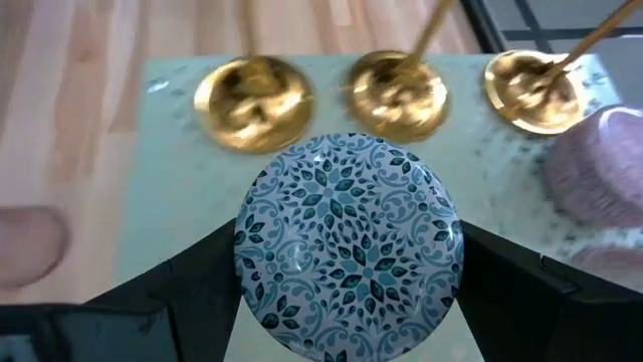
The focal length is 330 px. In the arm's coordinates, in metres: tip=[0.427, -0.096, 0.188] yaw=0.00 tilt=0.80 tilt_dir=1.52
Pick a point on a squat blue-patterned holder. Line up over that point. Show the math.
Squat blue-patterned holder: pixel (349, 246)
Where the gripper would land: (352, 236)
Gap right in the image ≈ -0.004 m
Gap up in the image ≈ -0.010 m
Image right, in the arm's axes = (cos(yaw), sin(yaw)) = (cos(0.00), sin(0.00)) = (1.000, 0.000)
Image up, in the arm's axes = (-sin(yaw), cos(yaw)) = (0.000, 1.000)
Move = gap right × image right + gap up × image up = -0.004 × (1.000, 0.000) + (-0.010) × (0.000, 1.000) = (-0.004, -0.010) m
Goal = tip + move = (0.427, -0.096) + (-0.004, -0.010) = (0.423, -0.106) m
Length of the move = √((-0.004)² + (-0.010)²) = 0.011 m
Lined up before moving (within 0.02 m)? 0.011 < 0.02, so yes
